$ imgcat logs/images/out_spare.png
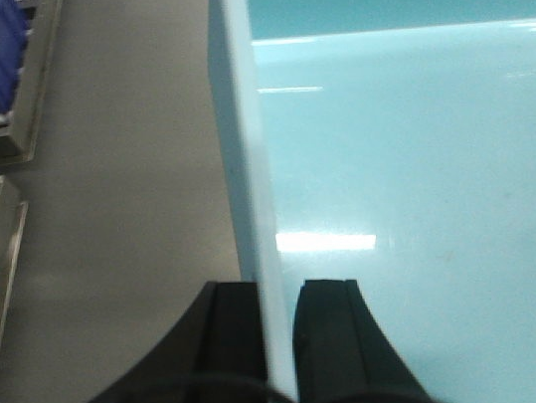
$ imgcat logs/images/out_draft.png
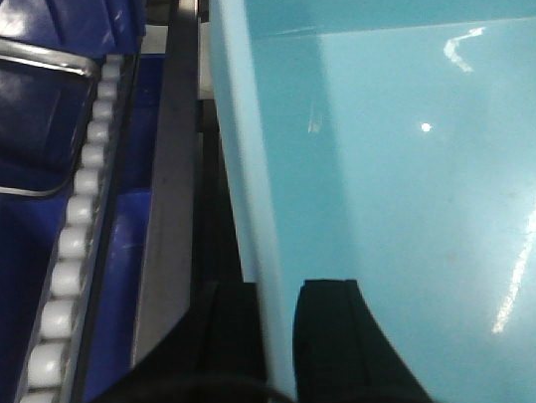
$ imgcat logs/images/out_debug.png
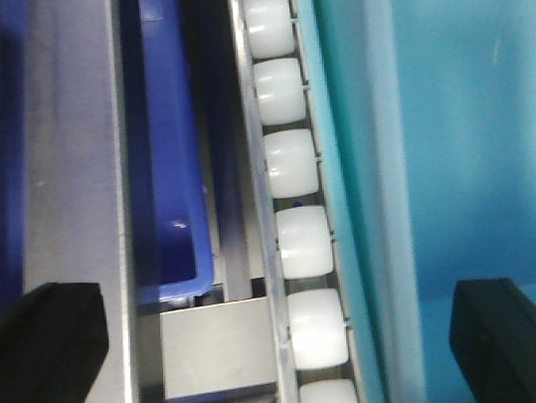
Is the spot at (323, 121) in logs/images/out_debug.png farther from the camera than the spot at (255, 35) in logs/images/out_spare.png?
nope
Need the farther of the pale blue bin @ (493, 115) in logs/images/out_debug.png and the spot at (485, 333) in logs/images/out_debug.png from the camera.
the pale blue bin @ (493, 115) in logs/images/out_debug.png
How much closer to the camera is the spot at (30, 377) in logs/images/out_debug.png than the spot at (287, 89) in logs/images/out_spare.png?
13.5 cm
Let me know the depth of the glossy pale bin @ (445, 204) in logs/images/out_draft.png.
about 19.9 cm
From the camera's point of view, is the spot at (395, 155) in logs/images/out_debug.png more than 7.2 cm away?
yep
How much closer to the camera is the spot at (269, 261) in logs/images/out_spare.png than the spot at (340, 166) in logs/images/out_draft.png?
10.8 cm
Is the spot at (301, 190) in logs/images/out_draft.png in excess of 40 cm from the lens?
nope
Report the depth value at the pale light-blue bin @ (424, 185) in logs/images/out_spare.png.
about 20.2 cm
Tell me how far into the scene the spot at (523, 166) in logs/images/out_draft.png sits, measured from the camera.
about 20.4 cm
